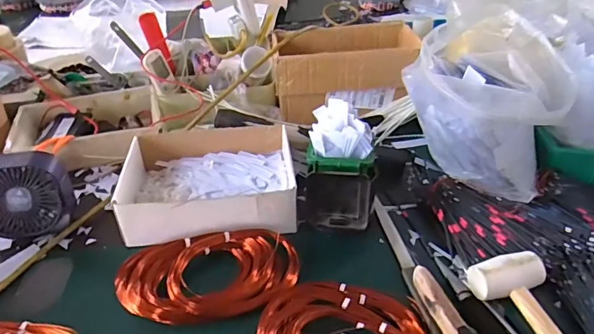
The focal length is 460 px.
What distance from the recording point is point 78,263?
1.988 ft

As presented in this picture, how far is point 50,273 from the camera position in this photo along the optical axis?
594mm

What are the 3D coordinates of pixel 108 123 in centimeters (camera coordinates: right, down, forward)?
(-36.0, -8.3, 87.1)

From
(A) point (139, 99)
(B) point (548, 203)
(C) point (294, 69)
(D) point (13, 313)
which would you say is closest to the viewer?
(D) point (13, 313)

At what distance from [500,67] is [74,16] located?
884 mm

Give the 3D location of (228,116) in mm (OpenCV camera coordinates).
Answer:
(-116, -85, 766)

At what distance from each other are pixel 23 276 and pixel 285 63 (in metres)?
0.515

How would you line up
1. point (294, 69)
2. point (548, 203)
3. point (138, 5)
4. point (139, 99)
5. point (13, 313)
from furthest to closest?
point (138, 5), point (139, 99), point (294, 69), point (548, 203), point (13, 313)

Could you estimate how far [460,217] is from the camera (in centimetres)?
63.0

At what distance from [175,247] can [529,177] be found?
1.687 ft

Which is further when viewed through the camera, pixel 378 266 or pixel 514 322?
pixel 378 266

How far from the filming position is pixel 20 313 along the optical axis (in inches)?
21.68

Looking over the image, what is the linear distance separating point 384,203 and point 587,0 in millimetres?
418

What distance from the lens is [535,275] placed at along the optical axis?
52.7cm

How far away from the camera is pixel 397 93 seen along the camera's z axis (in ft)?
2.826

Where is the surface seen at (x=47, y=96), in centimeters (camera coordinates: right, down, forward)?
(-48.9, -13.8, 89.2)

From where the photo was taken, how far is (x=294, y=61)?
2.630 feet

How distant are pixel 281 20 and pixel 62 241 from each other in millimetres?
978

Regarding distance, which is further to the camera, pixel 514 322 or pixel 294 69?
pixel 294 69

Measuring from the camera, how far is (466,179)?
670mm

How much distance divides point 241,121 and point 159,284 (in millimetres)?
314

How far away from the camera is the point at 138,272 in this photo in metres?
0.557

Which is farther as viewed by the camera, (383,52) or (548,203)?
(383,52)
